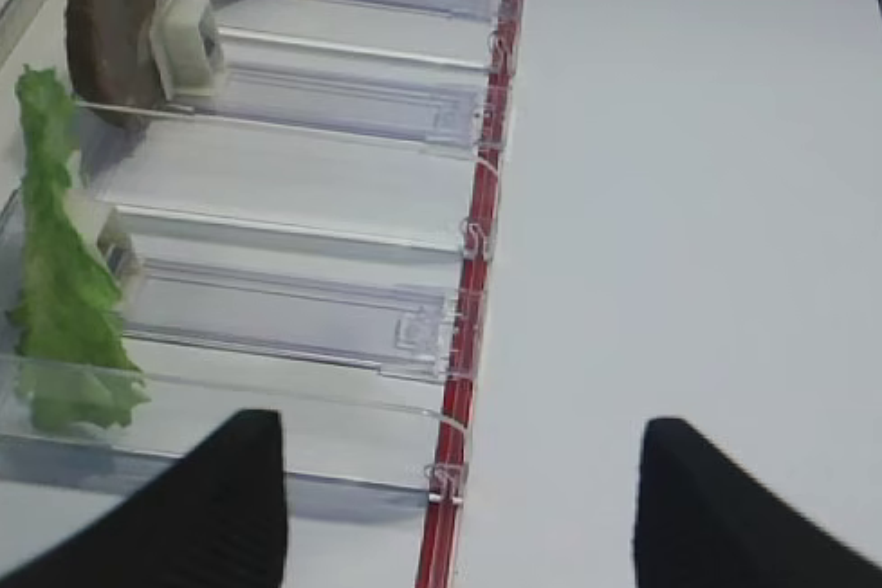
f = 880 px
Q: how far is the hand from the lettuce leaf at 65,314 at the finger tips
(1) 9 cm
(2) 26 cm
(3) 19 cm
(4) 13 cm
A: (3)
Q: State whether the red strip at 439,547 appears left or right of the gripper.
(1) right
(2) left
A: (2)
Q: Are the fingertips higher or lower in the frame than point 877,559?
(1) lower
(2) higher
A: (2)
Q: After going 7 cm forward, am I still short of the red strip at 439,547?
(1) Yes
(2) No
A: (1)
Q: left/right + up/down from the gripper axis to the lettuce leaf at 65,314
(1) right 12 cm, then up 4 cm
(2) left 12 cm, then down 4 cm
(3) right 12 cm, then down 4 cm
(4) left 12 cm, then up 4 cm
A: (2)
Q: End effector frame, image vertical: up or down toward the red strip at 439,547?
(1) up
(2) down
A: (2)
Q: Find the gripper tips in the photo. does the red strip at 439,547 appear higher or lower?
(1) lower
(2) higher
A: (1)
